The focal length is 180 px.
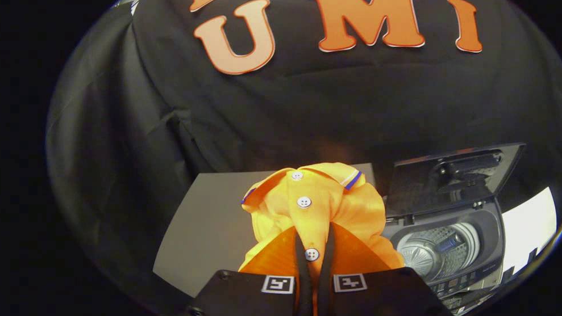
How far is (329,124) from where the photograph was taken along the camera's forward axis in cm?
66.2

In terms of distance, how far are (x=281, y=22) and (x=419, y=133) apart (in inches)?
28.27

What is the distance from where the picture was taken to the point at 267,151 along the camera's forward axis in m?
0.83

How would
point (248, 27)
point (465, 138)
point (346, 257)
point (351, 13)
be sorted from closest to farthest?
point (346, 257)
point (351, 13)
point (248, 27)
point (465, 138)

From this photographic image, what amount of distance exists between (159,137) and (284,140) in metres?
0.54

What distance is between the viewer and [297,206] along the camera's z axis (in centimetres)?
13.2

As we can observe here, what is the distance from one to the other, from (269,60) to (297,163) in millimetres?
523

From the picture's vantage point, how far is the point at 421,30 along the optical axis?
305mm

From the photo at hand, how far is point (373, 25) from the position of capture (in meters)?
0.35

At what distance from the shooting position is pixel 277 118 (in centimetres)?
69.4

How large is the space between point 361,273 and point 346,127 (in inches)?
25.91

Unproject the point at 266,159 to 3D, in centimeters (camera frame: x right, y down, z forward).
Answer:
(-7.0, 1.0, 86.4)

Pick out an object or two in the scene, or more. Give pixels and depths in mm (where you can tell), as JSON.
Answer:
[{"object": "grey table", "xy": [208, 230]}, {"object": "small toy washing machine", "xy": [447, 248]}, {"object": "orange button-up shirt", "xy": [316, 205], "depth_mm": 130}]

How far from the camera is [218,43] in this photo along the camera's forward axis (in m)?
0.50

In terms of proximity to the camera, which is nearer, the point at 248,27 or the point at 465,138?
the point at 248,27

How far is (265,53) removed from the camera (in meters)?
0.51

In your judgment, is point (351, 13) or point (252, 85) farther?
point (252, 85)

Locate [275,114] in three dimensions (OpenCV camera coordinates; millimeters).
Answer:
(-25, -189, 681)
